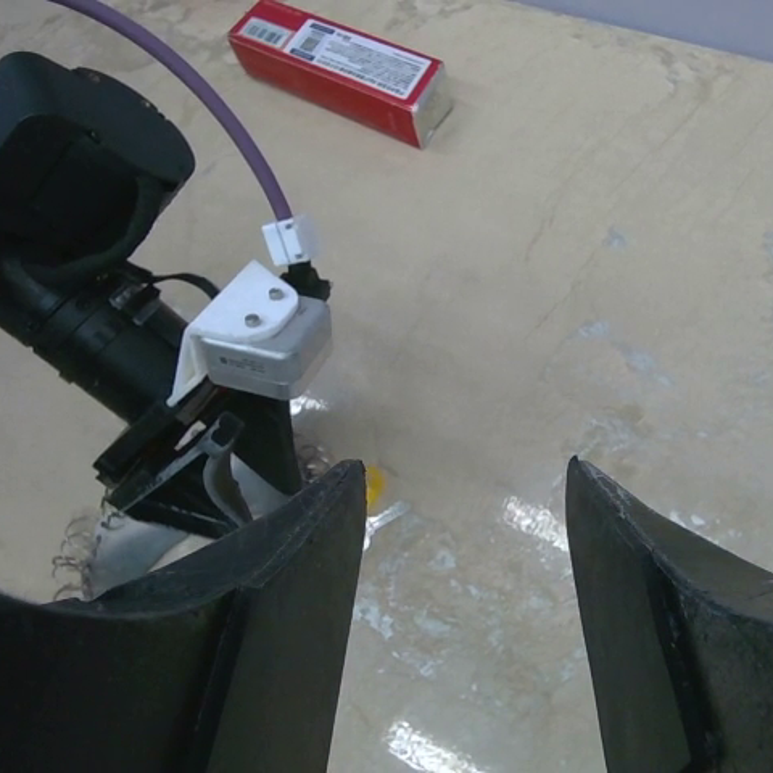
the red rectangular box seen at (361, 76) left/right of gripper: Left
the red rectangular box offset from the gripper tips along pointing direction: 40.1cm
